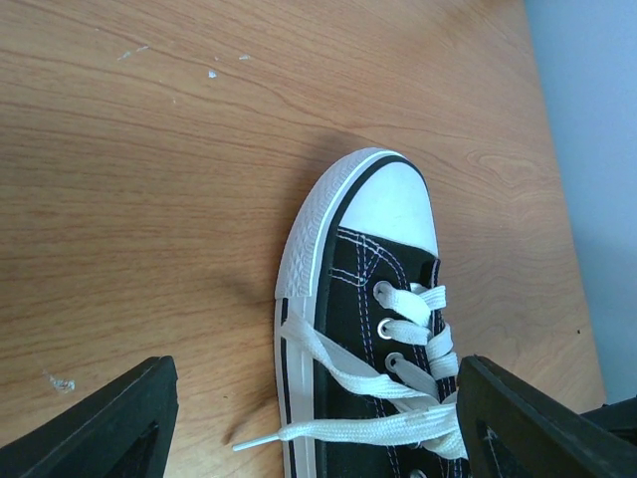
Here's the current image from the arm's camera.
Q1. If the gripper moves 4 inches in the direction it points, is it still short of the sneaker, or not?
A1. No.

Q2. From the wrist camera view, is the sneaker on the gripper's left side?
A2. No.

